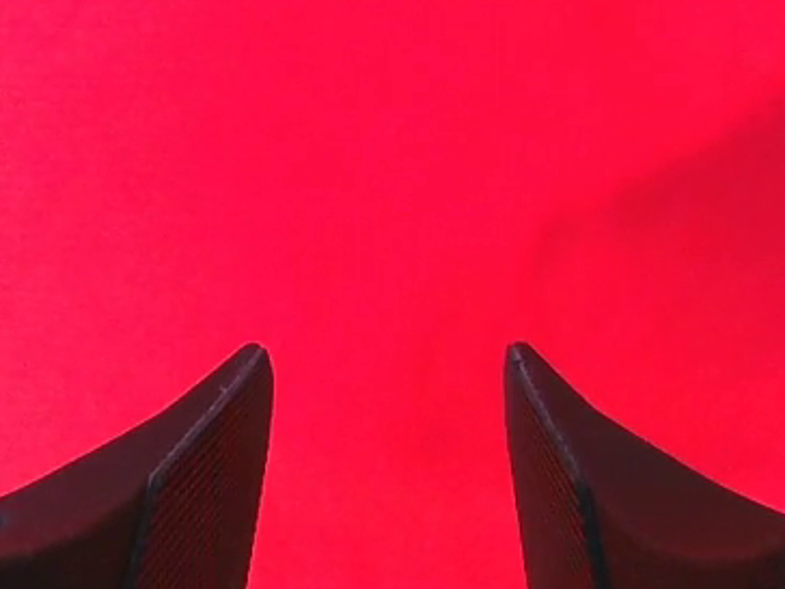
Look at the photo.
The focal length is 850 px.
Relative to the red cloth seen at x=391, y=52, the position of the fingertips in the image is lower.
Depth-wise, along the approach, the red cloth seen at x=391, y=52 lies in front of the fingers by 11.0 cm.
